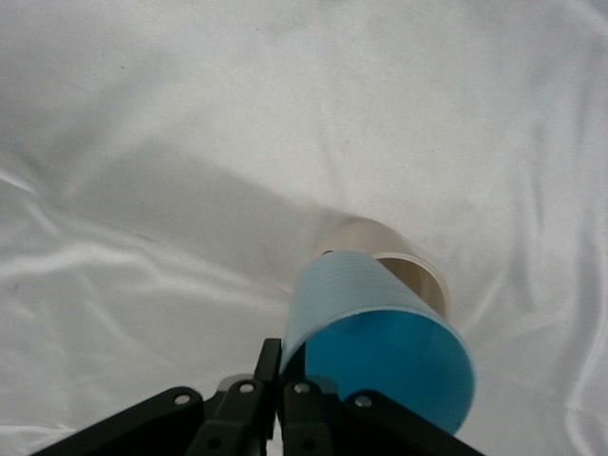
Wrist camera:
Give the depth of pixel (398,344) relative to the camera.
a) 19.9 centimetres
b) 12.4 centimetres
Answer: a) 19.9 centimetres
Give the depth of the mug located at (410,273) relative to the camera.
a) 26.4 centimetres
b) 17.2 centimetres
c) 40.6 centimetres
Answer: a) 26.4 centimetres
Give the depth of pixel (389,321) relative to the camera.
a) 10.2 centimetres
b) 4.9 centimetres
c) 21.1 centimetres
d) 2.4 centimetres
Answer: c) 21.1 centimetres
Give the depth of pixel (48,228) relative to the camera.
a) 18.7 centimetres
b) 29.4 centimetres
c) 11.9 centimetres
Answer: b) 29.4 centimetres
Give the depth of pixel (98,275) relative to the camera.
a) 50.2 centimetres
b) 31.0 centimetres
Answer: b) 31.0 centimetres
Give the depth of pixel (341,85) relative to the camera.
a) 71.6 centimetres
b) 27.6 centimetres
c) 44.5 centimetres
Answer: b) 27.6 centimetres
